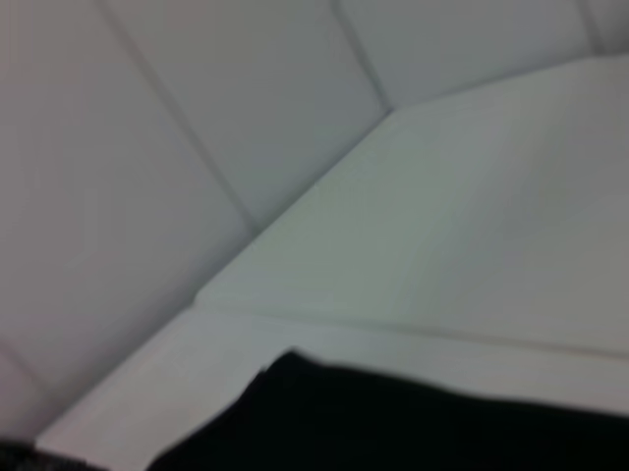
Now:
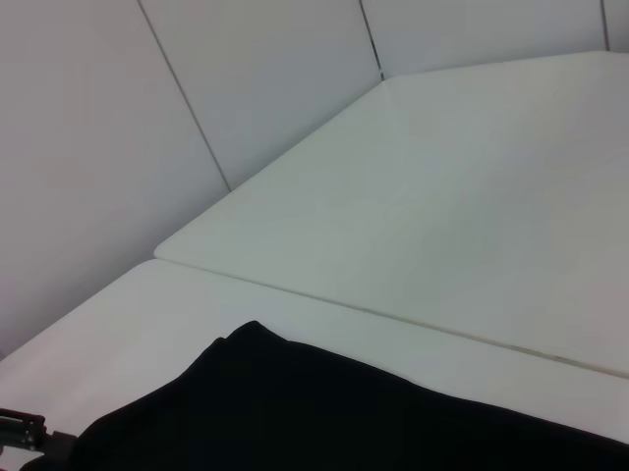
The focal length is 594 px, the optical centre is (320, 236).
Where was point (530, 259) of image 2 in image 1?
[543, 259]
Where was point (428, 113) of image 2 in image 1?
[435, 137]
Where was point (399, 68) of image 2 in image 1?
[402, 99]
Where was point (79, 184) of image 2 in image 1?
[117, 246]
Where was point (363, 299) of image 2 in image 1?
[390, 317]
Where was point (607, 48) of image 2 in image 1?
[597, 54]
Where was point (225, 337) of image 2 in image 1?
[266, 370]
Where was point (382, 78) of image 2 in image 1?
[387, 113]
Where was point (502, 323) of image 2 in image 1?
[522, 321]
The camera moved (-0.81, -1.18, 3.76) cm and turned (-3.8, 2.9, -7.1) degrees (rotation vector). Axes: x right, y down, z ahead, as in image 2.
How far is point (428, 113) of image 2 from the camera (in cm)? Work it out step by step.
Same point in image 1: (435, 137)
Lens distortion: small
Without the rotation = (435, 137) rotated by (3.8, -2.9, 7.1) degrees = (419, 110)
Parallax in x = 419 - 428 = -9 px, too small to triangulate
Estimated depth ≈ 88.2 cm
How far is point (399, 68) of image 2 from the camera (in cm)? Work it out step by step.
Same point in image 1: (402, 99)
Lens distortion: small
Without the rotation = (402, 99) rotated by (3.8, -2.9, 7.1) degrees = (392, 67)
Parallax in x = 392 - 399 = -7 px, too small to triangulate
Estimated depth ≈ 106.5 cm
